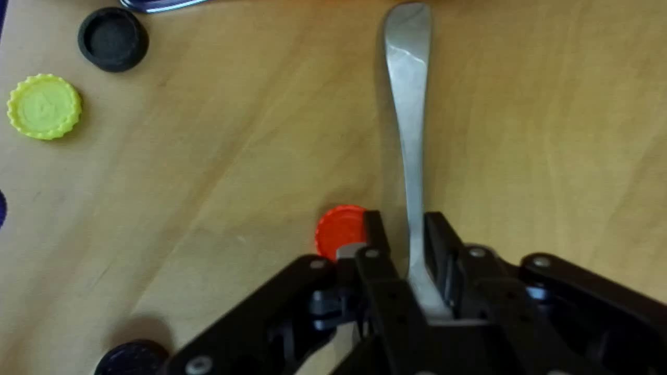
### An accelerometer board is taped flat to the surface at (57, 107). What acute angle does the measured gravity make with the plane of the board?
89 degrees.

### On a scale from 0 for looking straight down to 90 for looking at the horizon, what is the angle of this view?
10 degrees.

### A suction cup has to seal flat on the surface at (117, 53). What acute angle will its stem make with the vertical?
3 degrees.

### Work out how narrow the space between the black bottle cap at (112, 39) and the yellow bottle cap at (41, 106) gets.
1.5cm.

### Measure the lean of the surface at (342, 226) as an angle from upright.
76 degrees.

